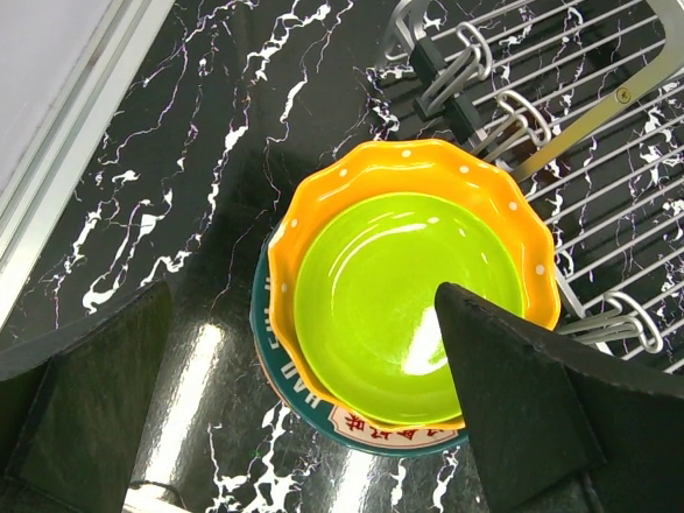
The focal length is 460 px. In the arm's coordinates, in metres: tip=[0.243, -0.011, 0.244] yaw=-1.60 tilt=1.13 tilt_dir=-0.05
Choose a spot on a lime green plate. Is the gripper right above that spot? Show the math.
Lime green plate: pixel (399, 292)
Spot straight below the gripper: (296, 327)
Error right in the picture ≈ 0.066 m
Error up in the picture ≈ 0.024 m
Picture right, in the arm's axes = (cos(yaw), sin(yaw)) = (cos(-1.60), sin(-1.60)) = (-0.029, -1.000)
Picture up, in the arm's axes = (-sin(yaw), cos(yaw)) = (1.000, -0.029)
Move = error right × picture right + error up × picture up = 0.066 × (-0.029, -1.000) + 0.024 × (1.000, -0.029) = (0.022, -0.067) m
Target = tip + move = (0.243, -0.011) + (0.022, -0.067) = (0.265, -0.078) m
Length of the move = √(0.022² + (-0.067)²) = 0.071 m
Lined up (within 0.02 m)? 0.071 ≥ 0.02, so no
